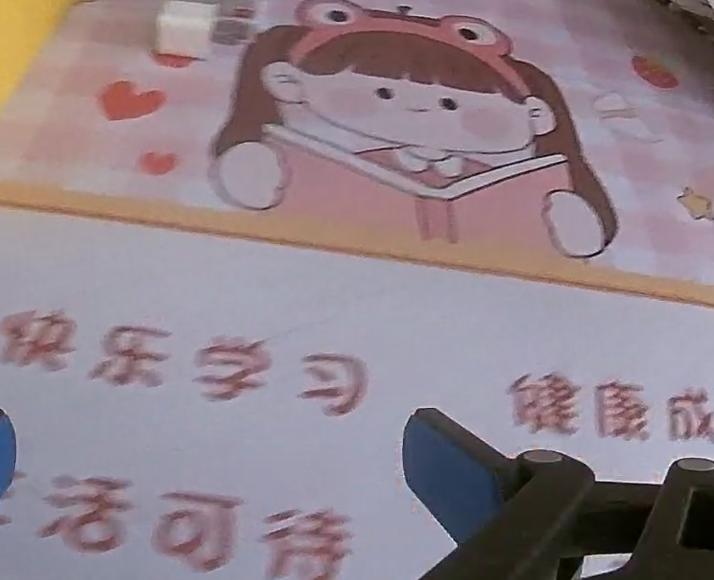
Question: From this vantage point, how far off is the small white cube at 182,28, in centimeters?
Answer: 36 centimeters.

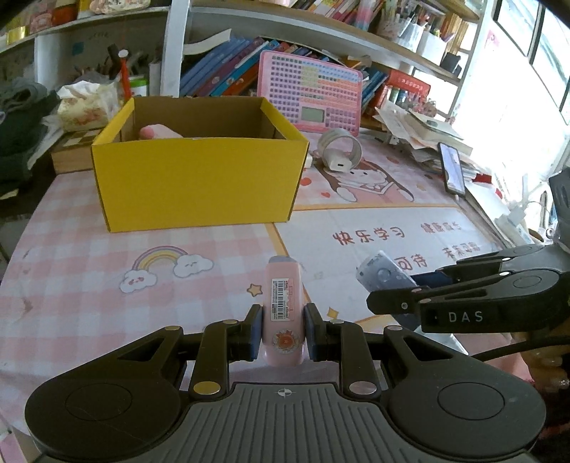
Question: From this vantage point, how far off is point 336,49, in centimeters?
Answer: 74 centimeters.

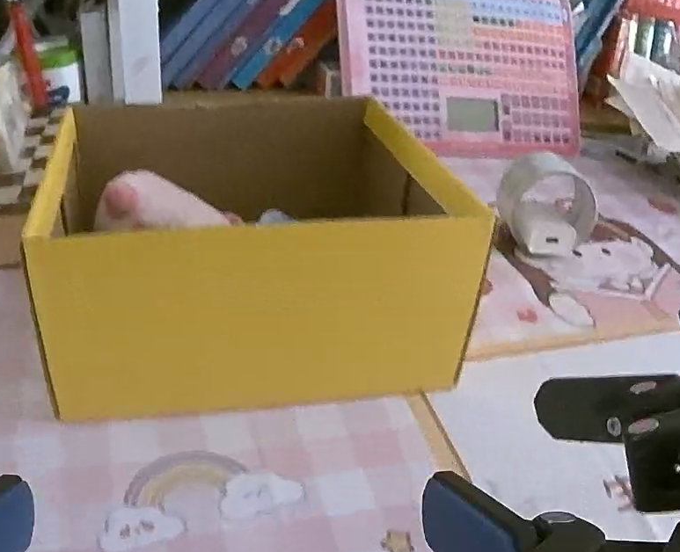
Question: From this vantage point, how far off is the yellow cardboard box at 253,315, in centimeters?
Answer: 33 centimeters.

